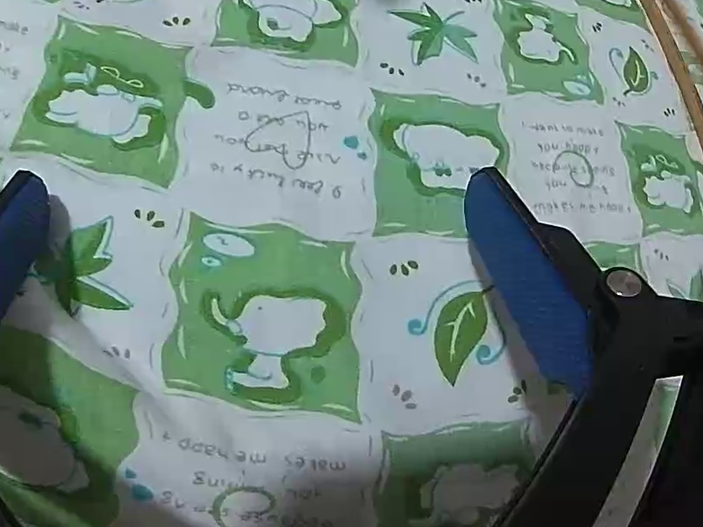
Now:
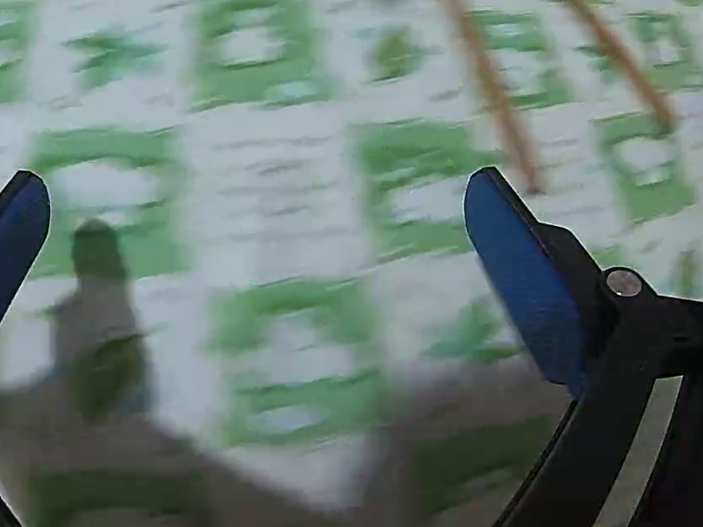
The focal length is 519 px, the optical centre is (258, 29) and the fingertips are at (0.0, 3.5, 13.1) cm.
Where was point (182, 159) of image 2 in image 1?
[504, 132]
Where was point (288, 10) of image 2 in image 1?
[562, 22]
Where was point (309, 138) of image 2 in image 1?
[590, 129]
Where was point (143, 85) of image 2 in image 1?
[466, 63]
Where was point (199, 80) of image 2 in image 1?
[510, 67]
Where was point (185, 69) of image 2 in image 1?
[497, 55]
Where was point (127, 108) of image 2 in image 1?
[454, 82]
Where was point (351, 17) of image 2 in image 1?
[605, 37]
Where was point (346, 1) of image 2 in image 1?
[600, 23]
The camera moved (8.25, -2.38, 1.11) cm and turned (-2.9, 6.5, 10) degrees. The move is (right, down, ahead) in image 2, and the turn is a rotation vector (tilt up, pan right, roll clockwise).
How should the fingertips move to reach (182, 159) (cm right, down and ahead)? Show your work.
Same point in image 1: (504, 132)
Lens distortion: too large to triangulate
Depth ≈ 13.8 cm
Right of the camera ≈ -2.1 cm
Down from the camera ≈ 3.6 cm
From the fingertips = (right, down, depth) - fingertips = (-2.1, 3.6, 13.8) - (0.0, 3.5, 13.1) = (-2.1, 0.1, 0.7) cm
Is that point where the fingertips would close? maybe
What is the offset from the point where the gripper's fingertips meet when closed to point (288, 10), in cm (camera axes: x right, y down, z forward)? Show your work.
Same point in image 1: (562, 22)
Lens distortion: too large to triangulate
Depth ≈ 17.5 cm
Right of the camera = (x - centre x) * depth / focal length = (288 - 258) * 17.5 / 519 = 1.0 cm
Down from the camera = (y - centre y) * depth / focal length = (10 - 29) * 17.5 / 519 = -0.6 cm
From the fingertips = (right, down, depth) - fingertips = (1.0, -0.6, 17.5) - (0.0, 3.5, 13.1) = (1.0, -4.1, 4.4) cm
Is that point where the fingertips would close? no
